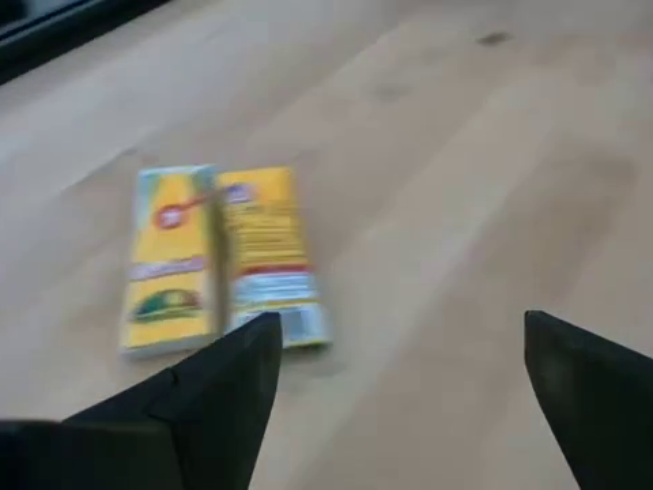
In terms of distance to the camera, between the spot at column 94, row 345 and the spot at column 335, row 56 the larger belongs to the spot at column 335, row 56.
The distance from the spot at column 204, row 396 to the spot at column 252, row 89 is 24.6 cm.
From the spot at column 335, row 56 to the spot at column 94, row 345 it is 22.6 cm.
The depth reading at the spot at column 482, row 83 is 27.8 cm.
